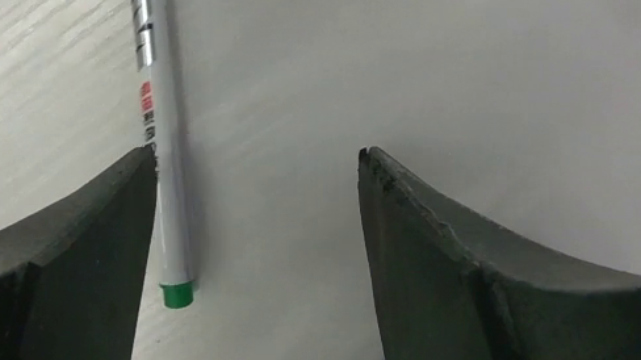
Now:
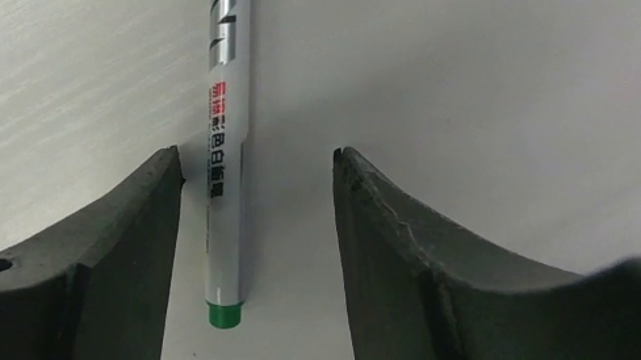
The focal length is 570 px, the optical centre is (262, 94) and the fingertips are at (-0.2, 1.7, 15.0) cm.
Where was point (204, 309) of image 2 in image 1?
[159, 292]
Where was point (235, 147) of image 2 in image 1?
[165, 138]
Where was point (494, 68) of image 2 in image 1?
[397, 44]
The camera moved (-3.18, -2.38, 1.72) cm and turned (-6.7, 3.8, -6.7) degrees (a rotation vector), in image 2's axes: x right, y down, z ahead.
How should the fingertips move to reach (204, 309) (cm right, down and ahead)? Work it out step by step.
Match in image 1: (159, 292)
Lens distortion: small
Corrected for the turn = (159, 292) rotated by (6.7, -3.8, 6.7) degrees = (105, 207)
Disparity in y = 207 - 309 = -102 px
Pixels from centre = 207 - 94 = 113 px
Depth = (focal length · move down - pixels from centre · move ahead) / disparity = (570 · (-2.38) - 113 · 1.72) / (-102) = (-1356.6 - 194.36) / (-102) = -1550.96 / (-102) = 15.2 cm
Right of the camera = (x - centre x) · depth / focal length = (204 - 262) · 15.2 / 570 = -1.5 cm
Down from the camera = (y - centre y) · depth / focal length = (309 - 94) · 15.2 / 570 = 5.7 cm
Offset = (right, down, depth) - fingertips = (-1.5, 5.7, 15.2) - (-0.2, 1.7, 15.0) = (-1.3, 4.0, 0.2) cm
Between the fingers? no
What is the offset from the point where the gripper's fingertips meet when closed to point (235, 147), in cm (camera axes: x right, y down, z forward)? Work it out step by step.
Match in image 1: (165, 138)
Lens distortion: small
Corrected for the turn = (165, 138) rotated by (6.7, -3.8, 6.7) degrees = (125, 58)
Disparity in x = 125 - 235 = -110 px
Pixels from centre = 125 - 262 = -137 px
Depth = (focal length · move right - pixels from centre · move ahead) / disparity = (570 · (-3.18) - (-137) · 1.72) / (-110) = (-1812.6 - (-235.64)) / (-110) = -1576.96 / (-110) = 14.3 cm
Right of the camera = (x - centre x) · depth / focal length = (235 - 262) · 14.3 / 570 = -0.7 cm
Down from the camera = (y - centre y) · depth / focal length = (147 - 94) · 14.3 / 570 = 1.3 cm
Offset = (right, down, depth) - fingertips = (-0.7, 1.3, 14.3) - (-0.2, 1.7, 15.0) = (-0.5, -0.4, -0.7) cm
Between the fingers? yes
